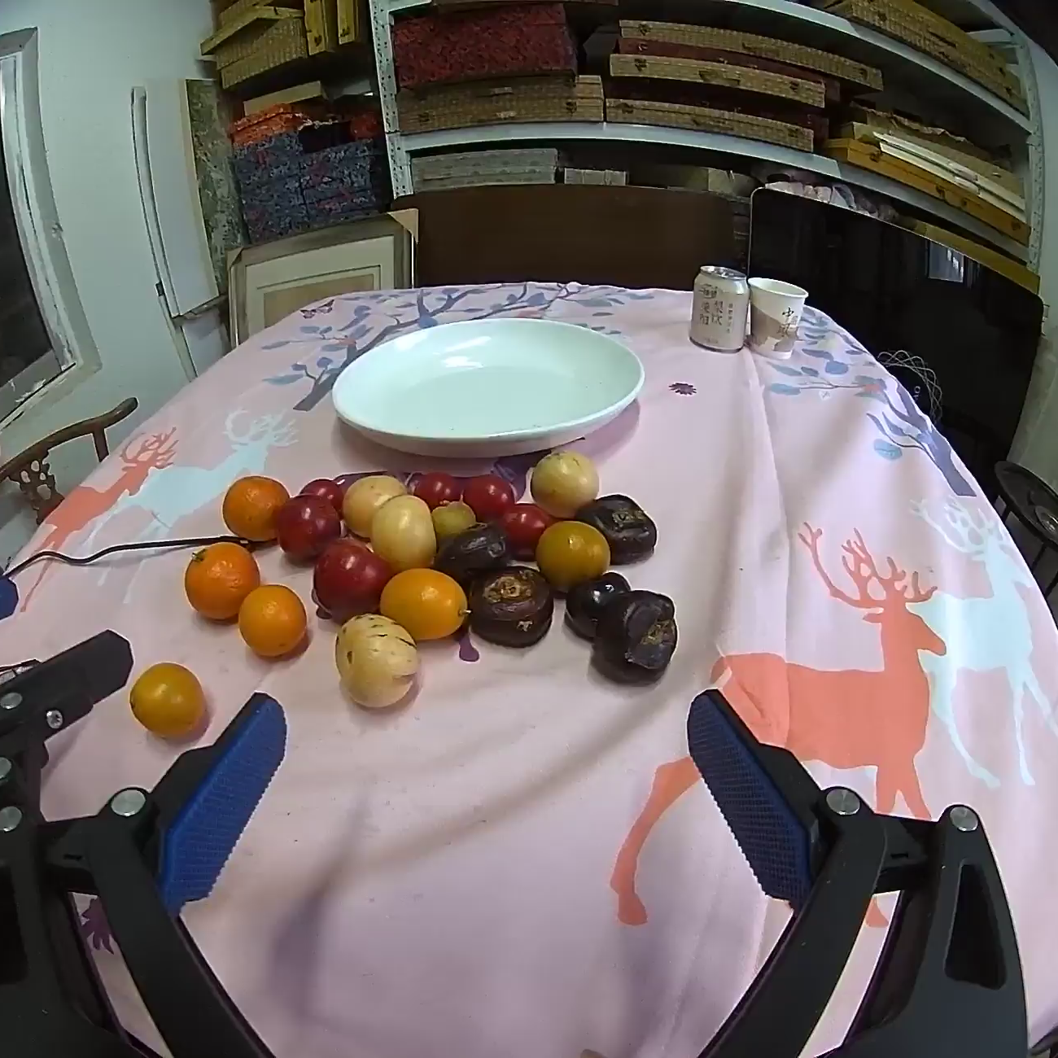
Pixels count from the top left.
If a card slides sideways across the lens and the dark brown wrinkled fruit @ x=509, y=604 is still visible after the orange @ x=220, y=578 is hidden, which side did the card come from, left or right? left
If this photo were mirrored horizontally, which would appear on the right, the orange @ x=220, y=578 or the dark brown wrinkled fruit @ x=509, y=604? the orange
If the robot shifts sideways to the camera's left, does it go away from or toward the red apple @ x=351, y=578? toward
